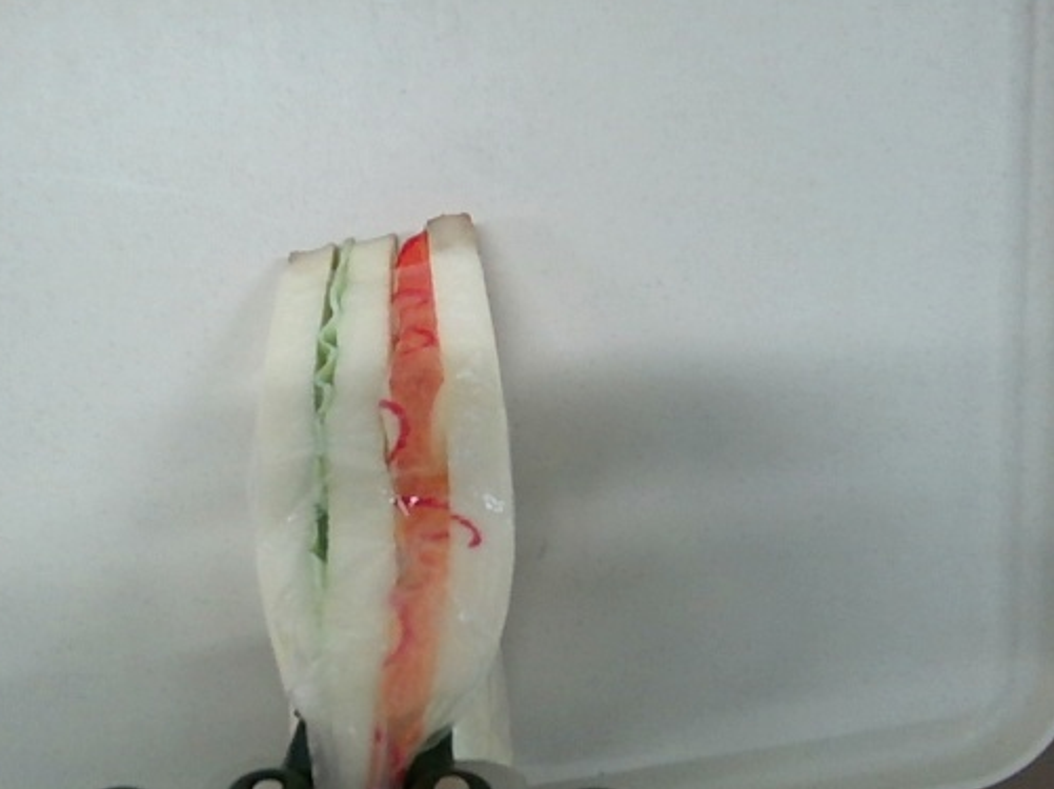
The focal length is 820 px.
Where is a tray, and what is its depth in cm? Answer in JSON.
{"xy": [777, 266], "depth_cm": 21.2}
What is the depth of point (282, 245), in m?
0.205
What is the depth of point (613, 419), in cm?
22.0
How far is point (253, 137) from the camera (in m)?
0.198
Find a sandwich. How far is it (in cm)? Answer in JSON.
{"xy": [386, 514], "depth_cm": 14.4}
